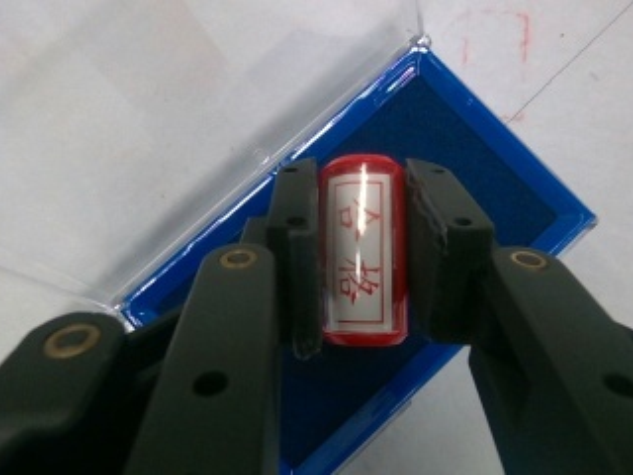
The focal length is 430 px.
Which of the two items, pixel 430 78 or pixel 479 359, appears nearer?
pixel 479 359

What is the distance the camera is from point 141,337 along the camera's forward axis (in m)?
0.07

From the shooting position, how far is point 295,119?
15.9 cm

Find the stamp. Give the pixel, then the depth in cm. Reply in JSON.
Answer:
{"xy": [362, 248], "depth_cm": 10.2}

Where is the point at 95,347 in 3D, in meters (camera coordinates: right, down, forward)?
(-0.031, 0.016, 0.062)

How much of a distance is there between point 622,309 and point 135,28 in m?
0.21

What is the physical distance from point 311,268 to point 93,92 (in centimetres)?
12.7

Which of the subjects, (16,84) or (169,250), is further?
(16,84)

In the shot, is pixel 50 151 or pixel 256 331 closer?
pixel 256 331

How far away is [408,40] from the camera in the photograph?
0.16 meters

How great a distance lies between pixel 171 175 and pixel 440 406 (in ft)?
0.41

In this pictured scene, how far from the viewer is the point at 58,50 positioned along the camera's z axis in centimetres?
16.4

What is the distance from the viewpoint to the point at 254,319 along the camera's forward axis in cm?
6.6

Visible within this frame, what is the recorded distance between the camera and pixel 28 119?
6.36 inches

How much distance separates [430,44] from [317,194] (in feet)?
0.31

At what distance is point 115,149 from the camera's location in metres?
0.16

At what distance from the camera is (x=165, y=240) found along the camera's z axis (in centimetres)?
15.5

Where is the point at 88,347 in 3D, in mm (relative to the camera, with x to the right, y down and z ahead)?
(-32, 16, 62)
